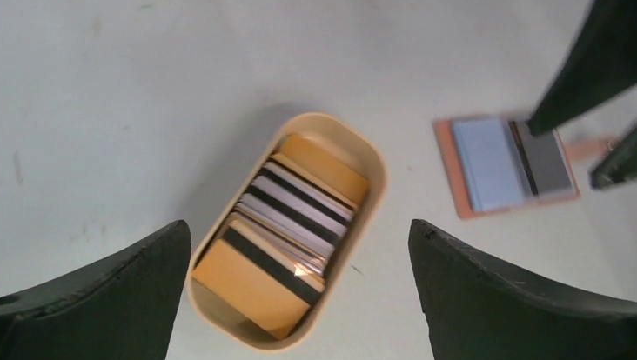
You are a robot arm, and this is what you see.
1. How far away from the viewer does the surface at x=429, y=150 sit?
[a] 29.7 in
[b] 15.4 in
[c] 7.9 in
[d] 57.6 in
b
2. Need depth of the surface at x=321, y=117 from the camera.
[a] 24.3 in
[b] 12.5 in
b
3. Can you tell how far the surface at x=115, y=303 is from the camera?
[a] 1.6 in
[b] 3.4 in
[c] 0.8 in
b
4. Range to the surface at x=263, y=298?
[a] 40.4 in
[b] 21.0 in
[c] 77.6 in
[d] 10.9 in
d
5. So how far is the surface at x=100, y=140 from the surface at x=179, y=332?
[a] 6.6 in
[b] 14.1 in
a
